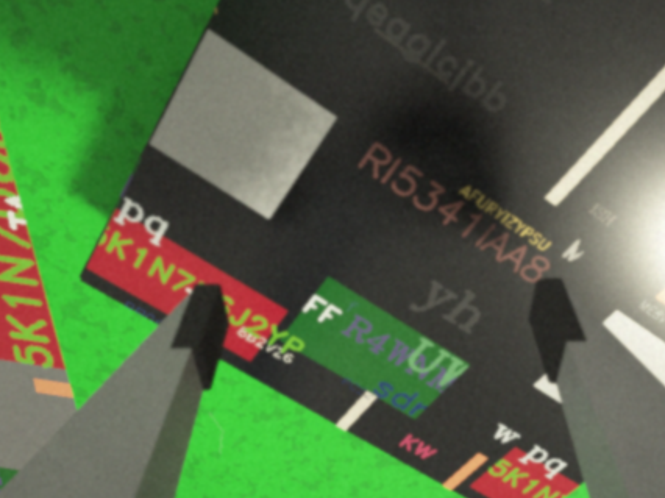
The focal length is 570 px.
Prompt: Could you estimate how far the book is from the fingertips of the gripper, in millimetres? No need to be exact. Number only.
Response: 50

Prompt: Could you estimate how far the surface at 2,311 is from the fingertips of the gripper, in millimetres? No need to be exact. Number only.
Response: 159

Prompt: Could you estimate how far the surface at 380,284 is from the fingertips of the gripper, in millimetres? No need to be exact. Number only.
Response: 24

